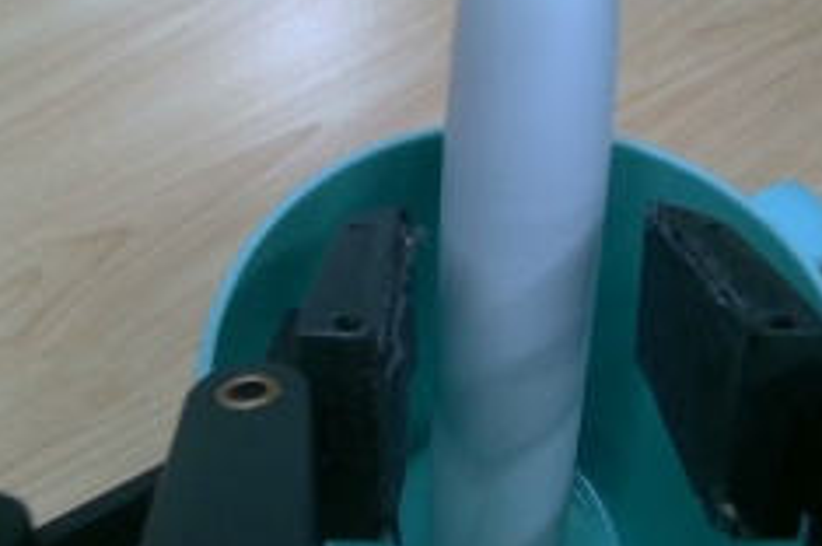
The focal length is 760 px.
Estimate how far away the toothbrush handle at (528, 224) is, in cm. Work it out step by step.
Physical size ≈ 2.0 cm
Edge pixels: (441, 218), (601, 230)
Apparent size = √((601 − 441)² + (230 − 218)²) = 160 px
Depth = focal length × physical size ÷ apparent size = 760 × 2.0 ÷ 160 = 9.5 cm
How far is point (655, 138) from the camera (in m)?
0.270
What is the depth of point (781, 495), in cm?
7.5
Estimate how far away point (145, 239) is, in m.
0.225
